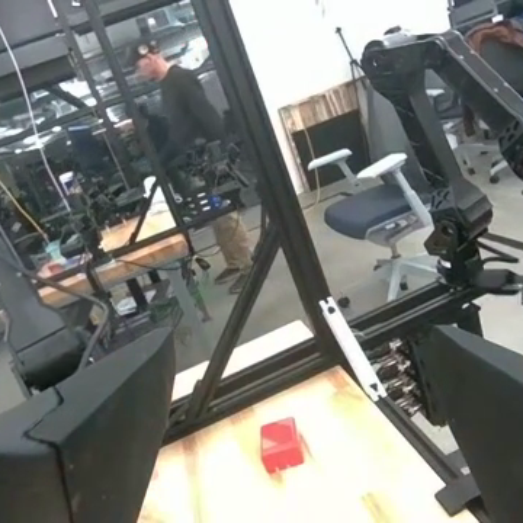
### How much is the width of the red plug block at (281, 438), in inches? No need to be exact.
2

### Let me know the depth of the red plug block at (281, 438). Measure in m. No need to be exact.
0.57

